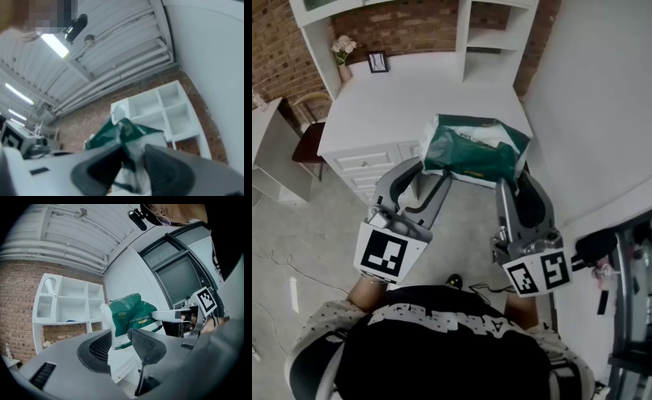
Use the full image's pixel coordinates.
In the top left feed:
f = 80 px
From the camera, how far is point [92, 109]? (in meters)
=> Roughly 1.999 m from the viewpoint.
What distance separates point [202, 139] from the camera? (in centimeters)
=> The camera is 50.5 cm from point [202, 139].
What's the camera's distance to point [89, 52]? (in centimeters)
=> I'd say 157.1 cm.
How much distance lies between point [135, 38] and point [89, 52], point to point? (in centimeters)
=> My estimate is 90.7 cm.
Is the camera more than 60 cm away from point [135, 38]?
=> Yep
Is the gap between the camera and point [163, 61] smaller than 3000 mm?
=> Yep
